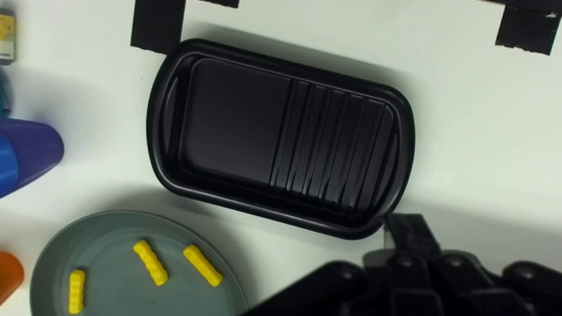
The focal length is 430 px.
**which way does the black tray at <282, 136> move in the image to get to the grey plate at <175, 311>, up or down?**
Down.

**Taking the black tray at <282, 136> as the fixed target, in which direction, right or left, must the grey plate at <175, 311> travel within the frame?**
Right.

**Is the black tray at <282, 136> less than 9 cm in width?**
Nope.

